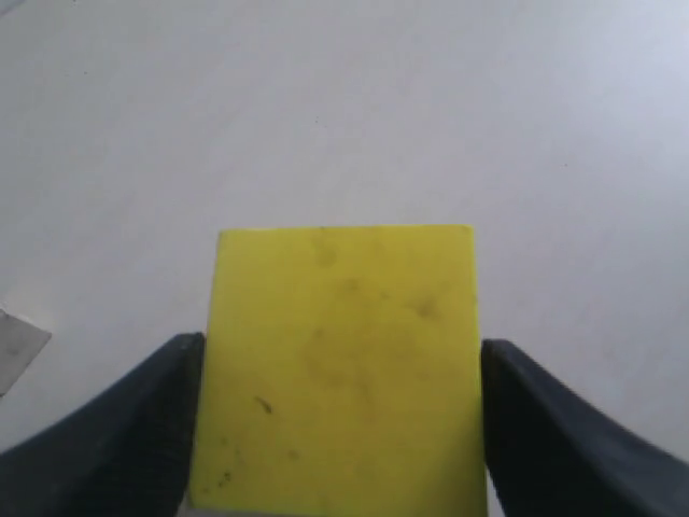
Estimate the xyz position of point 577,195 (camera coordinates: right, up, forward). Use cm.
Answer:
(14.6, 2.4, 33.1)

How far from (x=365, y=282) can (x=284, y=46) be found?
31.3cm

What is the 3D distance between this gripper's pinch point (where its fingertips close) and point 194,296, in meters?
0.211

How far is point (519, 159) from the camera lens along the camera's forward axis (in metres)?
0.343

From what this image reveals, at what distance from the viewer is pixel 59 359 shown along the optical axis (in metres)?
0.298

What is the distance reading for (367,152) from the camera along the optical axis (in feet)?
1.142

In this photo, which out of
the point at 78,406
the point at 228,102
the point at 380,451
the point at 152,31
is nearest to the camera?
the point at 380,451

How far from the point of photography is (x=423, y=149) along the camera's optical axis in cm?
34.8

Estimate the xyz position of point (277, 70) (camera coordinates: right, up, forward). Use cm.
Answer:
(-4.7, 11.6, 37.7)

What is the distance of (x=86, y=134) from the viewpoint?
0.360 m

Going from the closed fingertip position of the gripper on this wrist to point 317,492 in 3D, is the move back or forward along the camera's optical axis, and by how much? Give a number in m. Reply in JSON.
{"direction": "back", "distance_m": 0.022}

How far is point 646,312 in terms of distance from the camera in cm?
30.1

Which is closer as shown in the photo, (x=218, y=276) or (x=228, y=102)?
(x=218, y=276)

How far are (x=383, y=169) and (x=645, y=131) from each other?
172mm

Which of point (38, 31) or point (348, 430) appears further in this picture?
point (38, 31)

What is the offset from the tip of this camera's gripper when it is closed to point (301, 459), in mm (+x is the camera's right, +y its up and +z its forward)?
(-9, -11, -19)

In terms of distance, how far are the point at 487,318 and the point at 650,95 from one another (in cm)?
19.7

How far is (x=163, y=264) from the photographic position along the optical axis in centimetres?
32.0

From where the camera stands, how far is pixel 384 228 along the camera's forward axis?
0.117 meters

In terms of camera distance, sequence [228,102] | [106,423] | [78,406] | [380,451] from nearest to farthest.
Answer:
1. [106,423]
2. [380,451]
3. [78,406]
4. [228,102]

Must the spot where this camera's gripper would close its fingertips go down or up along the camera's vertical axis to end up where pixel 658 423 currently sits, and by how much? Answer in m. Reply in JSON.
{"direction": "down", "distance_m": 0.066}

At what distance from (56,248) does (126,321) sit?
6.8 centimetres

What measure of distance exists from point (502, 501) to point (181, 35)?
0.380 metres

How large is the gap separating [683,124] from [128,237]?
0.362 metres

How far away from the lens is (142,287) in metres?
0.314

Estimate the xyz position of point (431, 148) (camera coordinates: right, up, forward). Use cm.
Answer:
(5.8, 5.7, 34.8)
